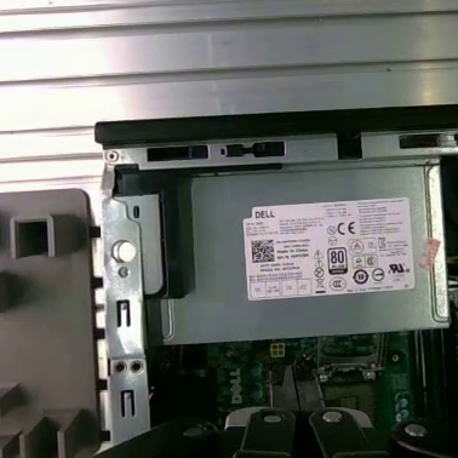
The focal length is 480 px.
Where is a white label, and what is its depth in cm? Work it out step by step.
Position in the image: (333, 248)
Endpoints: (245, 254), (410, 243)
Span in the image = sqrt((410 - 245)^2 + (254 - 243)^2) = 165 px
Physical span: about 7.7 cm
Distance from the camera = focal length * physical span / span in the image = 480 * 7.7 / 165 = 22.4 cm
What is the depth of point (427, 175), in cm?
22.3
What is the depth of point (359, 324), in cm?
22.1
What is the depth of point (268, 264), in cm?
22.0
